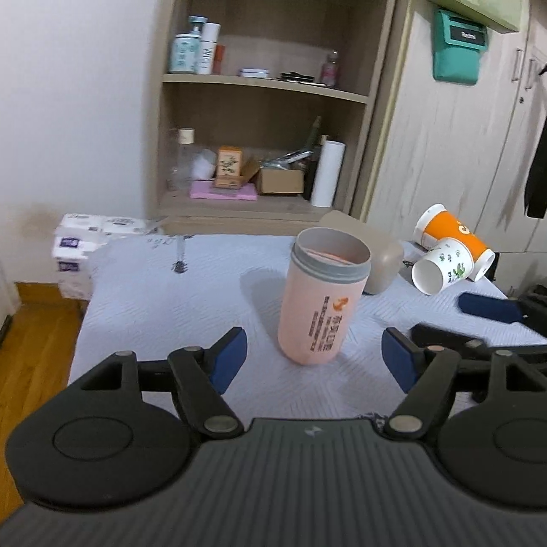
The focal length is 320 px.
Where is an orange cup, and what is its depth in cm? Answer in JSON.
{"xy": [436, 224], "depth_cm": 49.8}
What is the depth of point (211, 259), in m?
0.389
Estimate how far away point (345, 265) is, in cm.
21.6
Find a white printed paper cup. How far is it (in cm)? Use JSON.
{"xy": [448, 263], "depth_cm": 39.9}
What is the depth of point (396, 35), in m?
0.550
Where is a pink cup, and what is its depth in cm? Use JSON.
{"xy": [329, 270], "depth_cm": 21.6}
